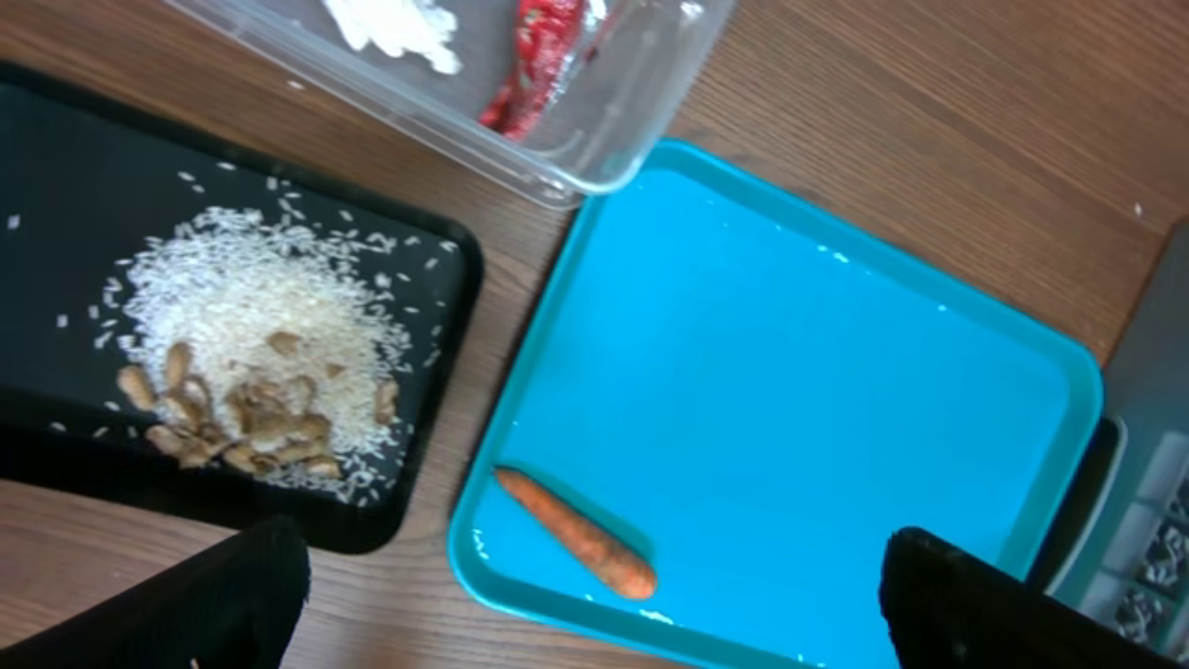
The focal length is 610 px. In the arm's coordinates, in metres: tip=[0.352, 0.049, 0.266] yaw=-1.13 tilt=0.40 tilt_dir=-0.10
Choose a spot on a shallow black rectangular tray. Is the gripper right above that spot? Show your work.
Shallow black rectangular tray: at (97, 158)
Going straight down, the gripper lands at: (495, 338)
Gap right in the image ≈ -0.203 m
Gap up in the image ≈ 0.096 m
Image right, in the arm's axes = (cos(yaw), sin(yaw)) = (cos(-1.13), sin(-1.13)) = (0.427, -0.904)
Image up, in the arm's axes = (-sin(yaw), cos(yaw)) = (0.904, 0.427)
Move = gap right * image right + gap up * image up = -0.203 * (0.427, -0.904) + 0.096 * (0.904, 0.427) = (0.000, 0.225) m
Goal = tip + move = (0.352, 0.049) + (0.000, 0.225) = (0.352, 0.274) m
Length of the move = sqrt(0.000^2 + 0.225^2) = 0.225 m
Lined up (within 0.02 m)? 0.225 >= 0.02, so no
